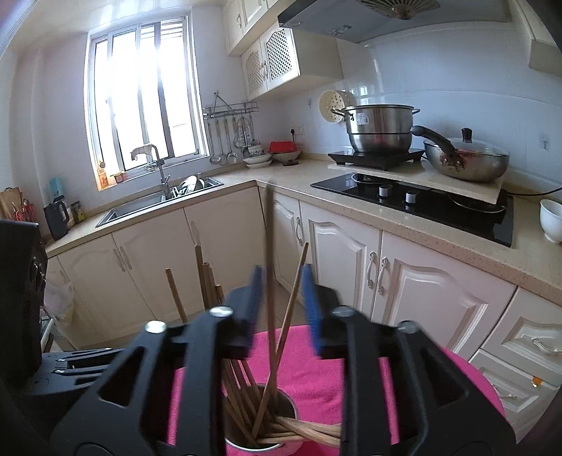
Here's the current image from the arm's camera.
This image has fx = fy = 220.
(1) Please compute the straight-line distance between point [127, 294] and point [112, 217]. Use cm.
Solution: 50.6
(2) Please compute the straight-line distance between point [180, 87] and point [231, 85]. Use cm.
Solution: 41.9
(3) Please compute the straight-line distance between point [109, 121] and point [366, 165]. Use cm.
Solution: 177.5
